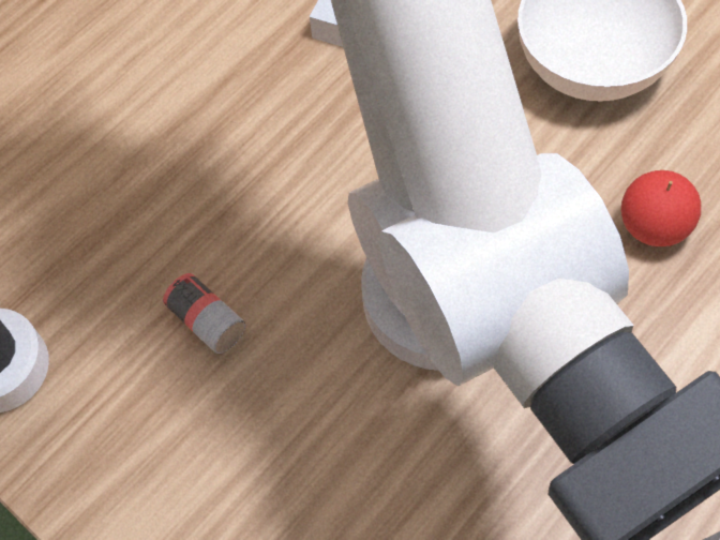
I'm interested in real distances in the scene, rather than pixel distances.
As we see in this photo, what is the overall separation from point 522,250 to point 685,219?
1.008ft

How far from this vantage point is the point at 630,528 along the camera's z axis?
1.745 feet

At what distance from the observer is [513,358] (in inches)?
22.15

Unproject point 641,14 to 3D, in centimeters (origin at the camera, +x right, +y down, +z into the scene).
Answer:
(24.5, -22.2, 94.0)

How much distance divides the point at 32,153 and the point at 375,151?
393 millimetres

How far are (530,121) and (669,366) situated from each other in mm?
243

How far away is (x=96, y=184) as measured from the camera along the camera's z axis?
35.97 inches

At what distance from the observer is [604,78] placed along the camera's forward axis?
3.060 feet

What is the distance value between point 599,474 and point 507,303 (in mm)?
97

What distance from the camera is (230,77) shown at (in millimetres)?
960

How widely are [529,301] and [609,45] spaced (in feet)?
1.52

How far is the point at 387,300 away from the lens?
81.0 centimetres

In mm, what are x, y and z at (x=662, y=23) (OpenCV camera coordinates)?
(259, -211, 923)

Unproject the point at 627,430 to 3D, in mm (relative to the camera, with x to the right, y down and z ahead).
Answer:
(136, 81, 548)

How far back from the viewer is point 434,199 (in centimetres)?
56.6

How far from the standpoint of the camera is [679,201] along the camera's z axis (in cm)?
81.5

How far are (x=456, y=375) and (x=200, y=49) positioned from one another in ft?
1.68

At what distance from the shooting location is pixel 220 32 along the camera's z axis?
985mm
